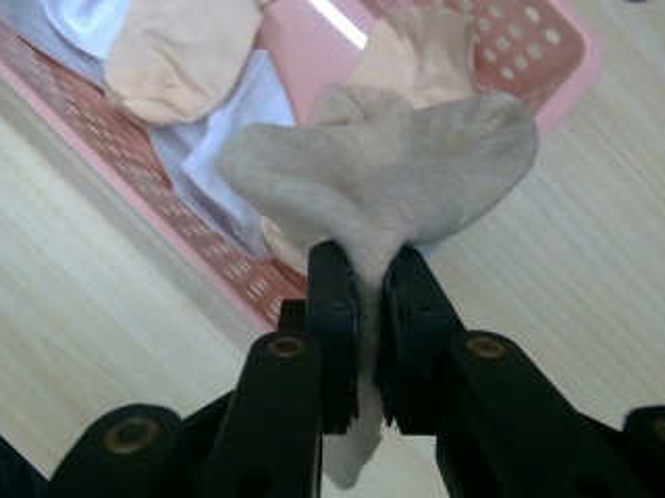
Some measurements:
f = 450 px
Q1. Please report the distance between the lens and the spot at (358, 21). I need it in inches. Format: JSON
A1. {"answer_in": 11.3}

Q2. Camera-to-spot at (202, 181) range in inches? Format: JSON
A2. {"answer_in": 9.9}

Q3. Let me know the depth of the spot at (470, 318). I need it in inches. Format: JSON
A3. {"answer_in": 11.9}

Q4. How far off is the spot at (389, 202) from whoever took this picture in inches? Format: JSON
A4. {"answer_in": 4.1}

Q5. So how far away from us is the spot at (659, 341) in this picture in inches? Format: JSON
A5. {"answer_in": 12.2}

